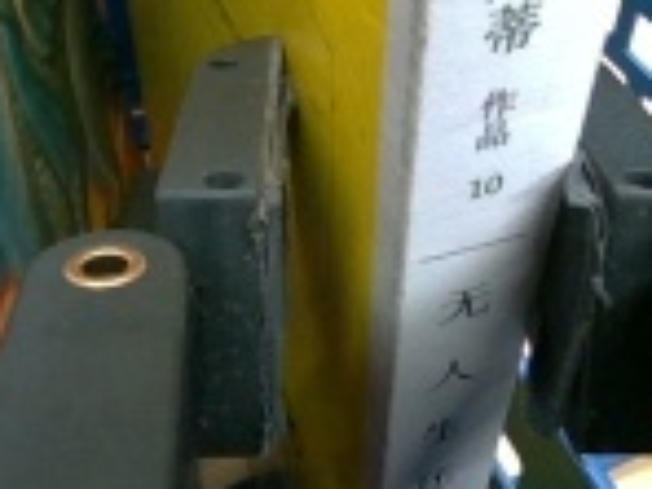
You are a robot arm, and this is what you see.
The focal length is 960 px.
Along the camera's viewing axis, point <231, 319> is 8.4 centimeters out.
Looking through the camera, point <94, 262> is about 7.5 centimeters away.
Point <447, 345> is at a depth of 9.4 centimeters.
The depth of point <178, 345> is 6.5 centimeters.
Point <451, 19> has a depth from the camera of 6.8 centimeters.
The vector from point <447, 345> to point <94, 262> has a length of 3.6 centimeters.
From the look of it, point <235, 240> is 8.1 centimeters from the camera.
